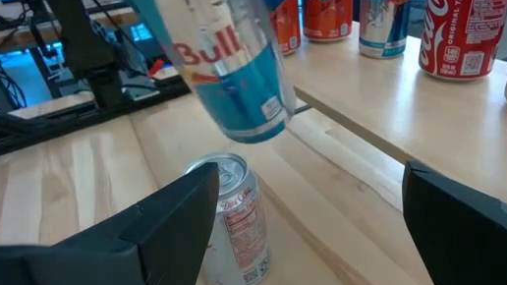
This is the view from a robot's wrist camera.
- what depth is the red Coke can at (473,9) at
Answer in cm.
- It's 25.6 cm away.
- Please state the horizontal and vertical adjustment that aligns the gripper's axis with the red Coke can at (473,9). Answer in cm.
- The move is 14.3 cm right and 5.4 cm up.
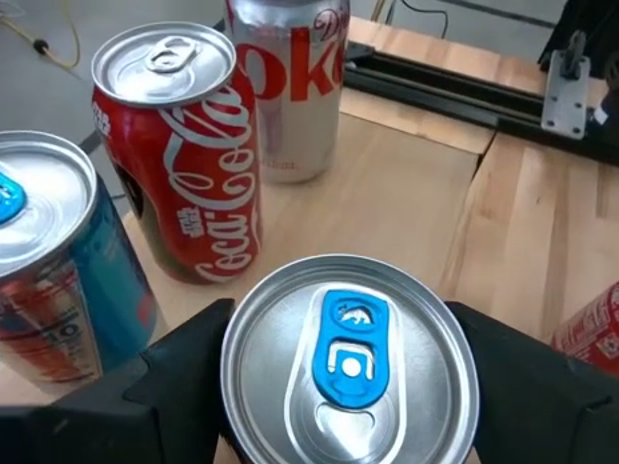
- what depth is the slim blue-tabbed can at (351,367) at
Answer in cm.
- It's 8.4 cm away.
